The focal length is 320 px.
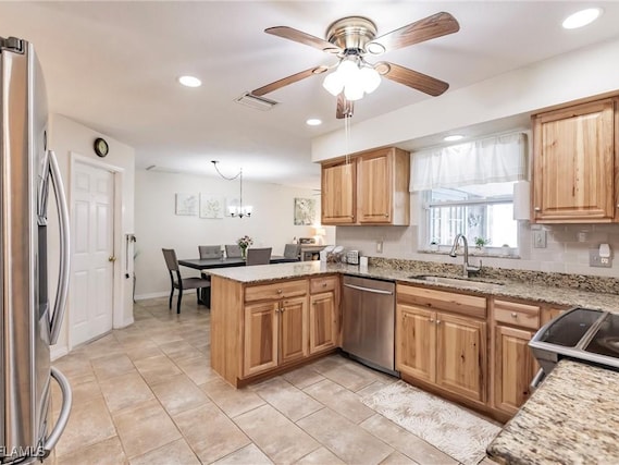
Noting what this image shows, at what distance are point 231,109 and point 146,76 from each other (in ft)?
2.61

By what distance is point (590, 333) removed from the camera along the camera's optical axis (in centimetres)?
131

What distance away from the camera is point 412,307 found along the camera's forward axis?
2624 millimetres

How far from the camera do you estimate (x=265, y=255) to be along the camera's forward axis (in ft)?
16.9

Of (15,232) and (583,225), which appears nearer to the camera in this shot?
(15,232)

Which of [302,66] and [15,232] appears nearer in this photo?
[15,232]

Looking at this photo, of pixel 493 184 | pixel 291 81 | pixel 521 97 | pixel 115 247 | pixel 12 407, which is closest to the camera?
pixel 12 407

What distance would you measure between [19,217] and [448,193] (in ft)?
10.8

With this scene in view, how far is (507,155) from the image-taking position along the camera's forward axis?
2.65m

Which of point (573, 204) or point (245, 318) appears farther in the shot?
point (245, 318)

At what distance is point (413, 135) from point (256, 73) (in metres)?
1.50

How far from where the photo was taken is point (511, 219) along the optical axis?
2741 mm

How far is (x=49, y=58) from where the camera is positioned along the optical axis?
2.21 m

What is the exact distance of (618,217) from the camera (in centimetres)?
192

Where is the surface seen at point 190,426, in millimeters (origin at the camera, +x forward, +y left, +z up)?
(2144, 782, -1283)

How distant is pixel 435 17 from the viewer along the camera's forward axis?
1.37 meters

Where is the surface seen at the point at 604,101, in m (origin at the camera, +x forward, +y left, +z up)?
(1.98, -1.87, 0.83)

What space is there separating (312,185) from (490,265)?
238 inches

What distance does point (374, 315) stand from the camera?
114 inches

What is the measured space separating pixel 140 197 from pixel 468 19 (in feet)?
19.3

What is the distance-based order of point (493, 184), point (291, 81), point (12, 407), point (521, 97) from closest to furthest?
point (12, 407), point (291, 81), point (521, 97), point (493, 184)

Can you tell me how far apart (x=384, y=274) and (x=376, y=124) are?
1534 mm

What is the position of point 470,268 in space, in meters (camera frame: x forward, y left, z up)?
(2.81, -1.44, -0.32)
